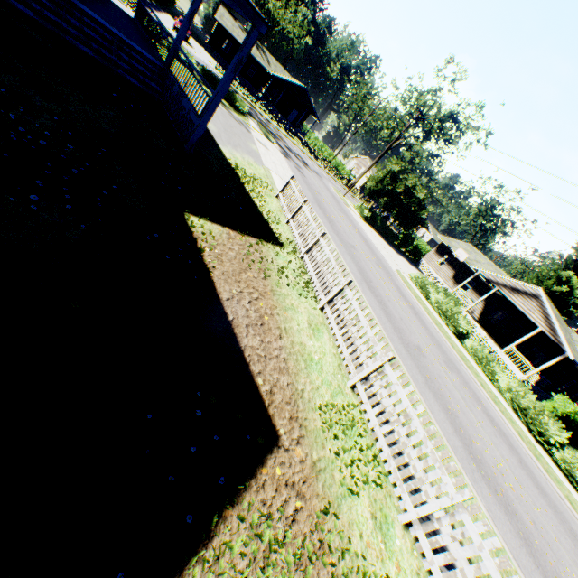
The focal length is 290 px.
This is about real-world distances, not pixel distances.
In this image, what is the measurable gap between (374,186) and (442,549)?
33.4m

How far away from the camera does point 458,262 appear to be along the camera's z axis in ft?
119

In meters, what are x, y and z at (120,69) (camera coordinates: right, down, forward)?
(-6.13, -8.00, 10.52)

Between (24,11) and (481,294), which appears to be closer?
(24,11)

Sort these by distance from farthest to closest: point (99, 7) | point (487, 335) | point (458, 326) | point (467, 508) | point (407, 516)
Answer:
point (487, 335) → point (458, 326) → point (99, 7) → point (407, 516) → point (467, 508)

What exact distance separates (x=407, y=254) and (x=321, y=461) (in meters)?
41.7

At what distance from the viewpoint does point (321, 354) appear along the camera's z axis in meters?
6.79

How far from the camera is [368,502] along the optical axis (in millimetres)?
4648

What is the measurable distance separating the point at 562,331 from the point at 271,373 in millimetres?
28178

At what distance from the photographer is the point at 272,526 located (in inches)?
134

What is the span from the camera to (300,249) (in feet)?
34.6

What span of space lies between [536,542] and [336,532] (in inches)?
305

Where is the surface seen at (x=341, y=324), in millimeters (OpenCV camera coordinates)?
(1390, 939, 7605)

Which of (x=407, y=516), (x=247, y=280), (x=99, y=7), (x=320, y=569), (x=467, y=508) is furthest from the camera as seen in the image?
(x=99, y=7)

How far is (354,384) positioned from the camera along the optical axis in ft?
21.5

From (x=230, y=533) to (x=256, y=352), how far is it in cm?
266

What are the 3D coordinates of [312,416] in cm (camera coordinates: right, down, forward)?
(41, 227, 513)

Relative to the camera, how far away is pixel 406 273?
27.4 meters

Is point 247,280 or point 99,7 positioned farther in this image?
point 99,7

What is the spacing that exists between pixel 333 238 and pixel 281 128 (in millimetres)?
33219

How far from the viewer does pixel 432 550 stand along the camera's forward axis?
474 cm

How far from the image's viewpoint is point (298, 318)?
725 centimetres

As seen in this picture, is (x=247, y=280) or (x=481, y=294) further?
(x=481, y=294)
